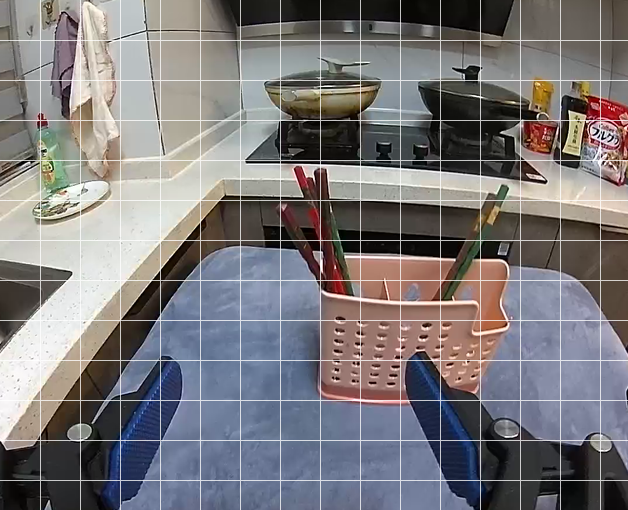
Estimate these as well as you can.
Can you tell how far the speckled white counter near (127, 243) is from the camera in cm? around 53.4 centimeters
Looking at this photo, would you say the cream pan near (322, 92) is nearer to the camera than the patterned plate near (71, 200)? no
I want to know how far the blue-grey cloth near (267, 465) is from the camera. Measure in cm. around 29.5 centimeters
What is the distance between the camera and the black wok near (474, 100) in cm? around 74.9 centimeters
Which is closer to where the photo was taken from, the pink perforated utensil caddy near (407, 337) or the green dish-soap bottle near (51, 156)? the pink perforated utensil caddy
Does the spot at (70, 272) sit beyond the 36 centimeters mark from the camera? yes
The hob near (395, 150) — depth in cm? around 90.3 centimeters
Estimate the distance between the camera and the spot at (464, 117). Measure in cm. around 80.8 centimeters
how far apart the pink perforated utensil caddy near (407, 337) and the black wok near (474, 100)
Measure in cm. around 69.9 centimeters
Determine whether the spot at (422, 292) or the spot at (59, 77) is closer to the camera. the spot at (422, 292)
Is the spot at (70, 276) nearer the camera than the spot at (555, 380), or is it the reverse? the spot at (555, 380)
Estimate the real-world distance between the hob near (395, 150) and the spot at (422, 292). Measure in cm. around 64.3 centimeters
